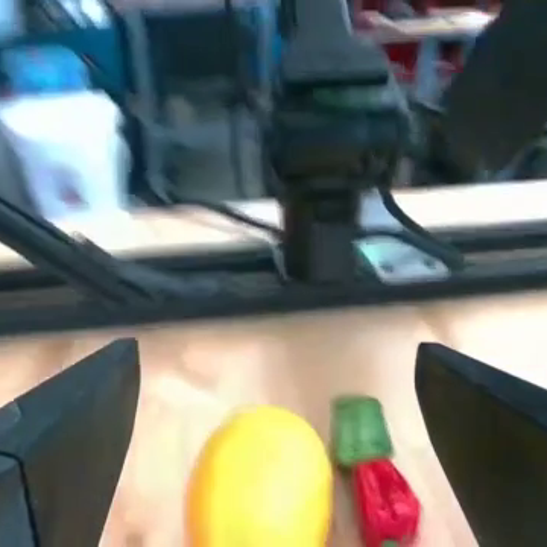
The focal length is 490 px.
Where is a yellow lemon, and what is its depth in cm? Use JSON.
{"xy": [257, 500], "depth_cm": 16.5}
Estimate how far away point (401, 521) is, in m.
0.191
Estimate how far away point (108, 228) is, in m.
0.471
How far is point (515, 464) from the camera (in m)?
0.074
